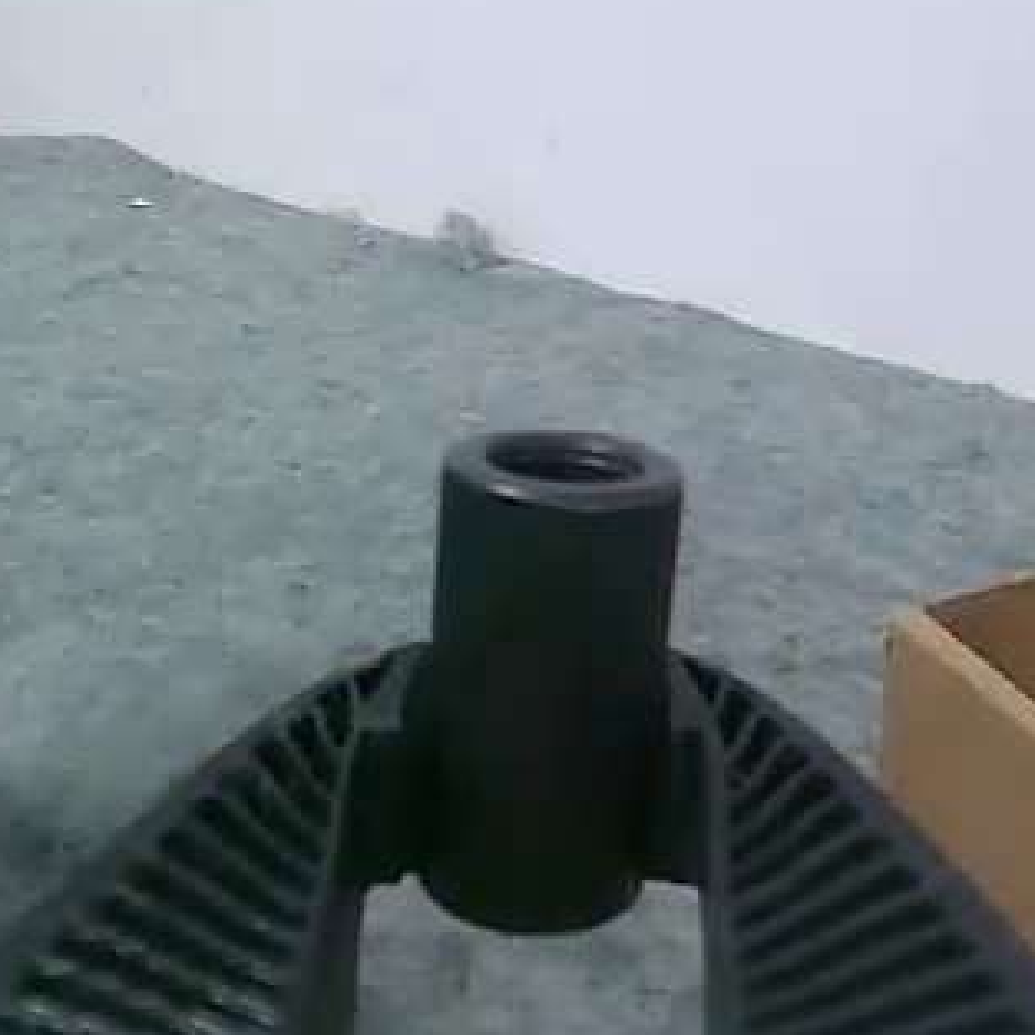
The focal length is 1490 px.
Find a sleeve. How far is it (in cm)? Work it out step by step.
Location: (560, 656)
Edge pixels: (416, 677), (671, 687)
Apparent size = √((671 - 416)² + (687 - 677)²) = 255 px
Real size ≈ 2.1 cm
Distance = focal length × real size / apparent size = 1490 × 2.1 / 255 = 12.3 cm
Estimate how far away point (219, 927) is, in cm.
9.3
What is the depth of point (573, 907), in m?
0.12
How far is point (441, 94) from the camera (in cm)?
53.5
